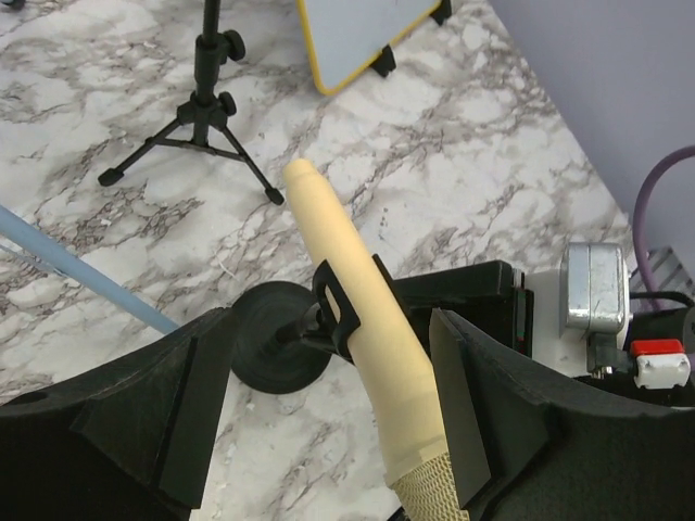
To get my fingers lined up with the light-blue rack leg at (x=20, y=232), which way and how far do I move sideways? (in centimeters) Just about 18 cm to the left.
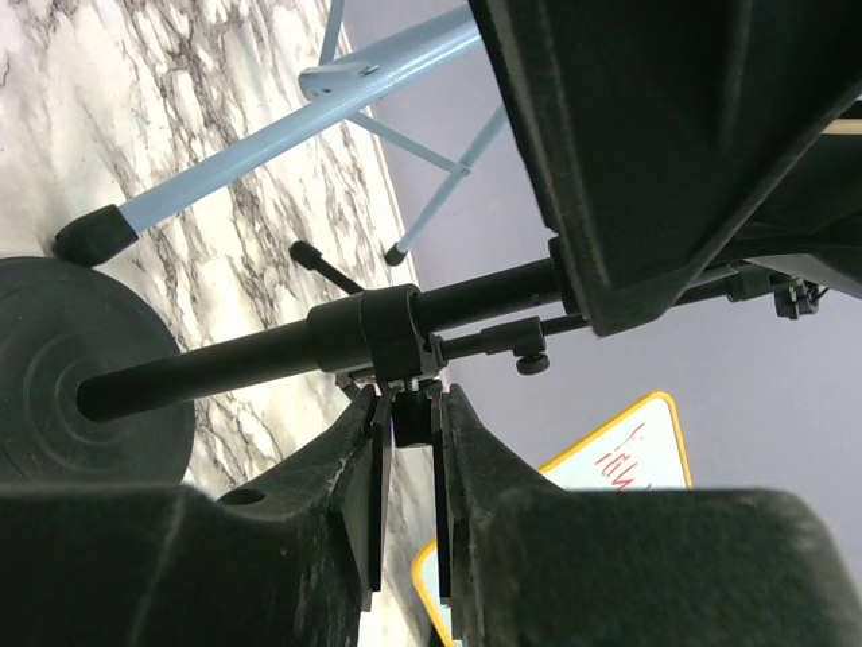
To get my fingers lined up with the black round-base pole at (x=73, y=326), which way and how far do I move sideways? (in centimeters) Just about 13 cm to the left.
